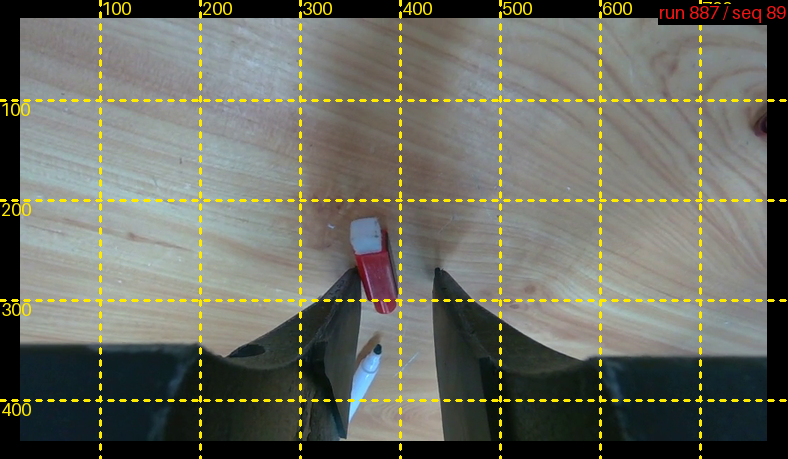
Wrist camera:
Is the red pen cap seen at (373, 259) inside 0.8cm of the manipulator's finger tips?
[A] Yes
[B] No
B
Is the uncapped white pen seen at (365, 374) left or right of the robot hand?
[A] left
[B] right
A
